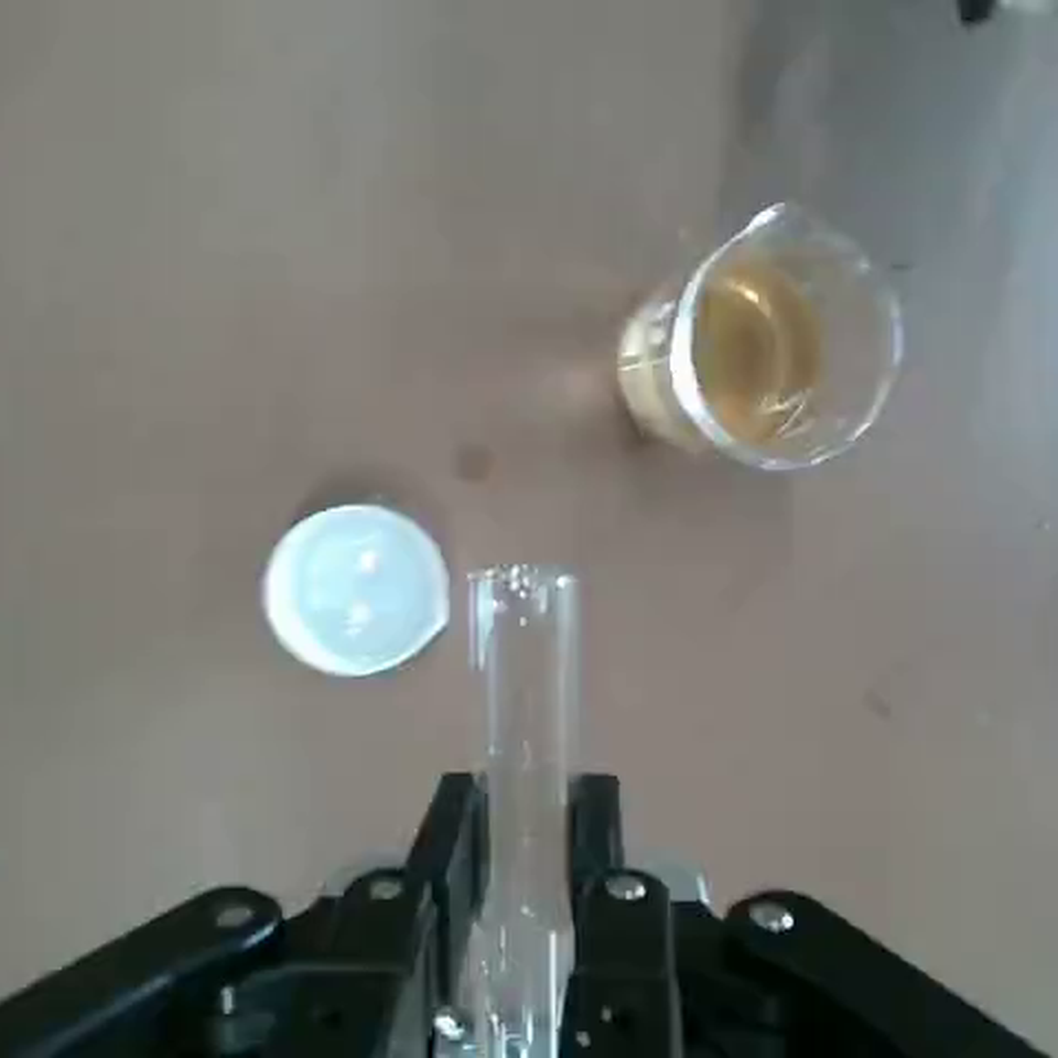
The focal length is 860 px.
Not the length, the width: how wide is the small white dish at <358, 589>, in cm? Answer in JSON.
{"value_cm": 7}
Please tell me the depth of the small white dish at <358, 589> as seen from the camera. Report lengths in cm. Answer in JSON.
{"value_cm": 33}
